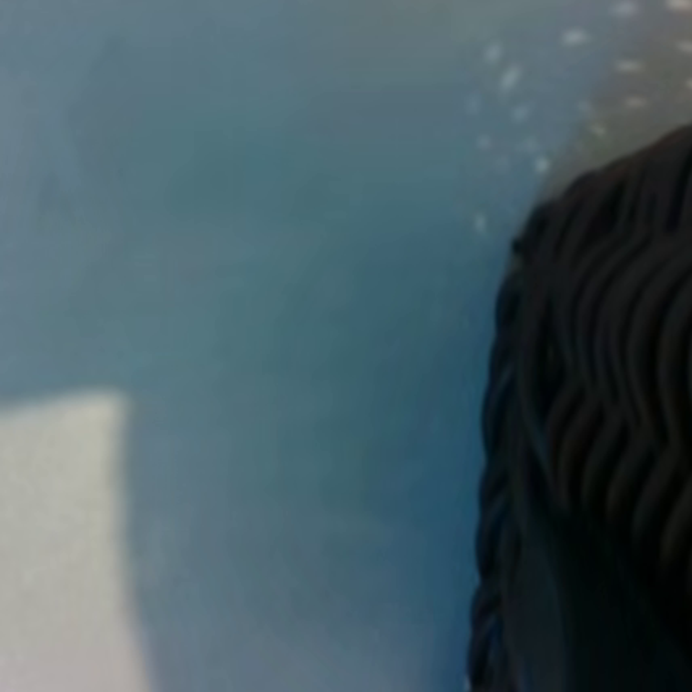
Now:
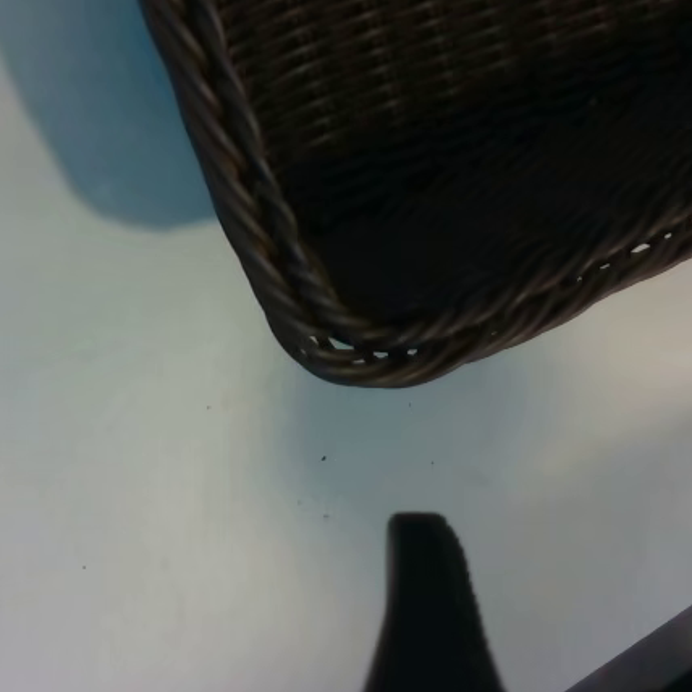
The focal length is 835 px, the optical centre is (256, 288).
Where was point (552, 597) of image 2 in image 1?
out of view
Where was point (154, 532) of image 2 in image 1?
out of view
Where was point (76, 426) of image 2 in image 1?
out of view
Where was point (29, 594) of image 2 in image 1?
out of view
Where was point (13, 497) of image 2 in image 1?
out of view
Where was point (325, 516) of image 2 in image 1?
out of view
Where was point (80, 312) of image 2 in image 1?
out of view
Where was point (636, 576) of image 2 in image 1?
out of view
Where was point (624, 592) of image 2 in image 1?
out of view
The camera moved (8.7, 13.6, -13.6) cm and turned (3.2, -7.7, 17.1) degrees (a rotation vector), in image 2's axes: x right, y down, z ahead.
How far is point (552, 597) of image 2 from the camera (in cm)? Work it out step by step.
Match in image 1: out of view, so can't triangulate
Depth by eye ~ 48.0 cm
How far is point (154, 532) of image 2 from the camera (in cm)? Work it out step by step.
Match in image 1: out of view, so can't triangulate
Depth by eye ~ 38.6 cm
